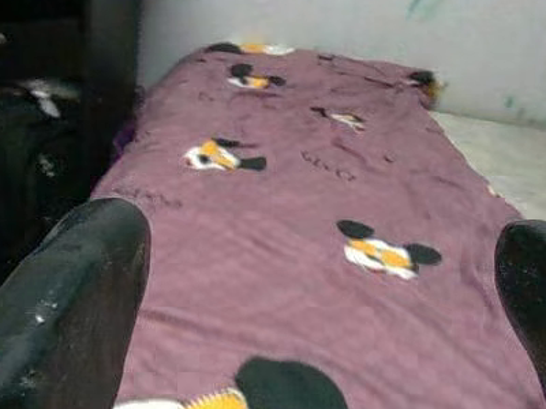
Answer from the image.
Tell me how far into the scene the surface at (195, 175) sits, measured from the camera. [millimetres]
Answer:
853 millimetres
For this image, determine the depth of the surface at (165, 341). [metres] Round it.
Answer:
0.52 metres
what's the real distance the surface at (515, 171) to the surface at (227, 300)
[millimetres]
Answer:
799 millimetres
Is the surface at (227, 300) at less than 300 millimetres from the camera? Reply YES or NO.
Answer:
NO
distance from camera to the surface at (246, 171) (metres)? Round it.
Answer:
0.89 metres
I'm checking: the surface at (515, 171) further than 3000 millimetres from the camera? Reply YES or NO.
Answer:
NO
